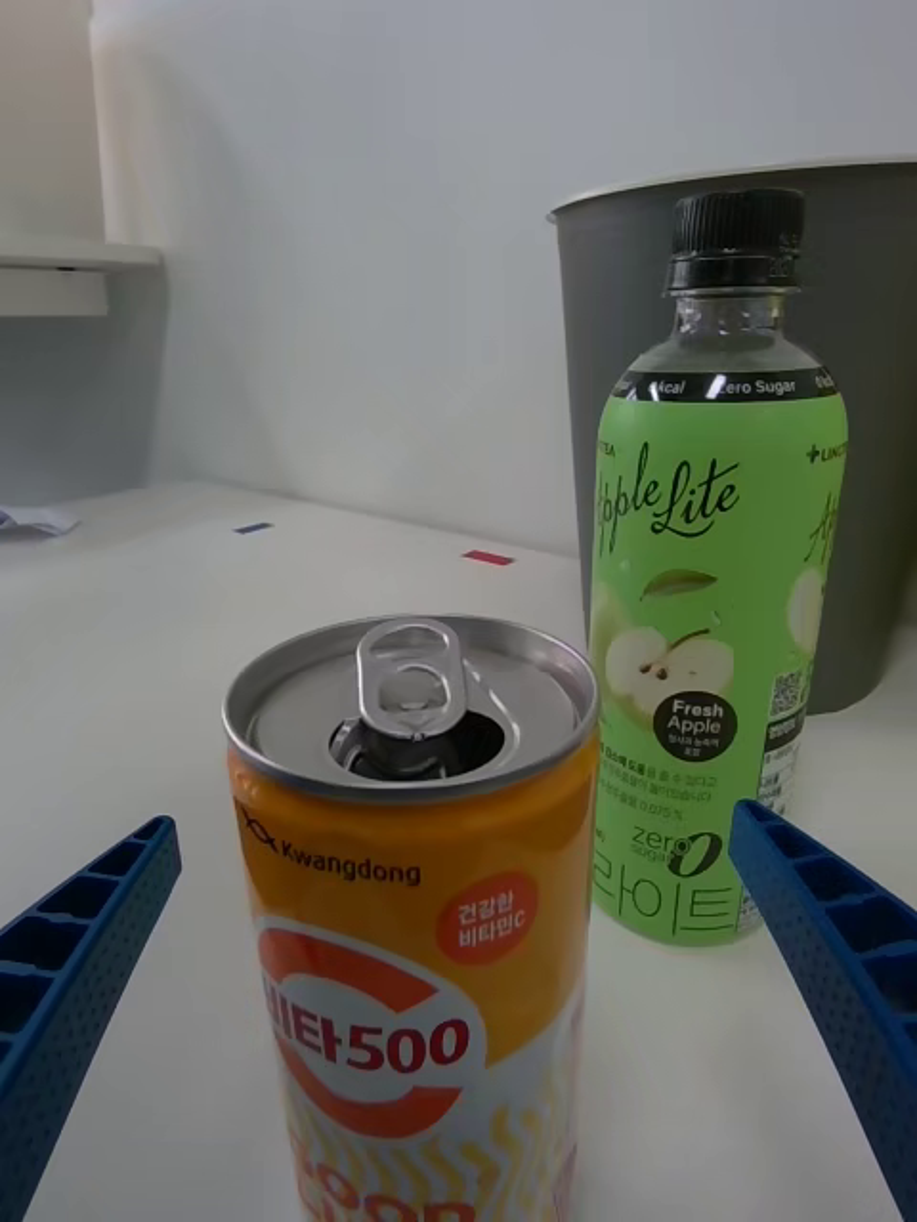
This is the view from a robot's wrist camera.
- Estimate the green plastic bottle located at 721,611's real width, not how big it looks in the image.
a) 59mm
b) 28mm
c) 127mm
- a
- What would a ruler say the green plastic bottle located at 721,611 is, lengthwise?
a) 92mm
b) 62mm
c) 204mm
d) 137mm
- c
- Tell me how far it is between the small orange-and-white can located at 415,927 and the green plastic bottle located at 721,611.
a) 62mm
b) 126mm
c) 31mm
- b
